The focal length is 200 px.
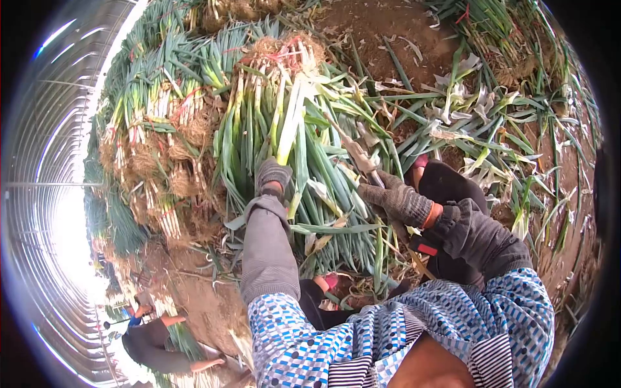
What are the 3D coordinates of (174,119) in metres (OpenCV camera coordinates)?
(-0.631, -0.348, 0.735)

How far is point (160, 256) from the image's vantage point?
4.743ft

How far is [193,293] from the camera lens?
126.0 centimetres

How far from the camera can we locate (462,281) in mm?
332

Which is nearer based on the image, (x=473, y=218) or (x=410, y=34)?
(x=473, y=218)

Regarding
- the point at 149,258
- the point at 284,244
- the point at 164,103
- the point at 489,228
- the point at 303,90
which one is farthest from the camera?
the point at 149,258

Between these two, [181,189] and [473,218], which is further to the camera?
[181,189]

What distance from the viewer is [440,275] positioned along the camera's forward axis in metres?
0.361

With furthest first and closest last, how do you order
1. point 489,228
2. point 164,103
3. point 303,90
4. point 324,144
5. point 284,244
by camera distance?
point 164,103 > point 324,144 > point 303,90 > point 284,244 > point 489,228

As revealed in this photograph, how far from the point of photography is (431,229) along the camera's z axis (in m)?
0.279

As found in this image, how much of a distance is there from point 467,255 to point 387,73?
80.1cm

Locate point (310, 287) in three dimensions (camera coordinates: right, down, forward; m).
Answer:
(0.010, 0.356, 0.692)

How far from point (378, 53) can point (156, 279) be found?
257.2cm

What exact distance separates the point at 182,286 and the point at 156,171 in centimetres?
105.2

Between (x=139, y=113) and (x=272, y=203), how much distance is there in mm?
968

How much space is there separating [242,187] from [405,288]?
648 millimetres

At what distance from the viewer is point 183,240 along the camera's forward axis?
3.468ft

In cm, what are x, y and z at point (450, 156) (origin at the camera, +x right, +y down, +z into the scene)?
(58.3, -14.7, 64.5)

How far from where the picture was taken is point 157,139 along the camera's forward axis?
0.729m

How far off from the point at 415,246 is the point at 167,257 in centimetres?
186.9

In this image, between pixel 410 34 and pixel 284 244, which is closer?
pixel 284 244

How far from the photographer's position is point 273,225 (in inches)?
14.98

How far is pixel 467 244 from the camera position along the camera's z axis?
0.239 meters
